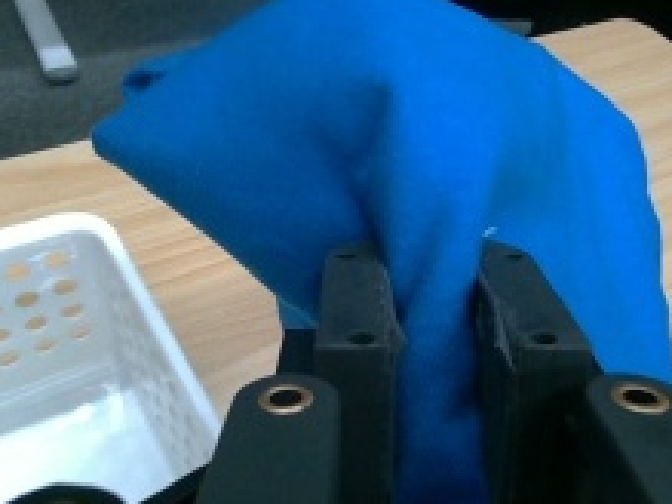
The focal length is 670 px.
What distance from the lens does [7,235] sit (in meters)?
0.26

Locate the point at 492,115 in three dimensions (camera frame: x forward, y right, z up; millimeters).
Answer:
(122, 29, 25)

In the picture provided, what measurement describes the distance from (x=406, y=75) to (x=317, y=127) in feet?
0.06

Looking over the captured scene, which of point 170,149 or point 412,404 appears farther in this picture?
point 170,149

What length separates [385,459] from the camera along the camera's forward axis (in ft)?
0.26

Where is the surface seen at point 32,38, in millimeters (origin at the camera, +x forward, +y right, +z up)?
(1485, -668, 469)

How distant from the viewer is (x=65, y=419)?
0.991 feet

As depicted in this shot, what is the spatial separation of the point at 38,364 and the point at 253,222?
21.6 centimetres

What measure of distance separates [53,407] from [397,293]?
0.26 meters

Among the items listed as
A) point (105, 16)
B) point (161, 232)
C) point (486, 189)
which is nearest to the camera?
point (486, 189)

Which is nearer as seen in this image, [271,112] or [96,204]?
[271,112]

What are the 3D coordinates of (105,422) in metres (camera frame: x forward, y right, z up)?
(0.302, -0.104, -0.077)

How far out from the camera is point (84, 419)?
303mm

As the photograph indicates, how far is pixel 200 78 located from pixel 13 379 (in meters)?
0.22

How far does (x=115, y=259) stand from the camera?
0.837ft

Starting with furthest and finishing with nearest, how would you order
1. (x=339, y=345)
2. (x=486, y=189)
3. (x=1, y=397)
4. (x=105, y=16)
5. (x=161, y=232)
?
(x=105, y=16) → (x=161, y=232) → (x=1, y=397) → (x=486, y=189) → (x=339, y=345)

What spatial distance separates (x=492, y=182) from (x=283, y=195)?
37mm

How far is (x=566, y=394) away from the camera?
76 mm

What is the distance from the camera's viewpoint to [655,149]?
0.49m

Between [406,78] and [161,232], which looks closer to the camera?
[406,78]

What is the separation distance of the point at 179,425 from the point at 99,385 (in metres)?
0.08

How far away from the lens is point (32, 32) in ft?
4.91

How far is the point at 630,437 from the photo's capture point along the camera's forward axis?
0.207ft
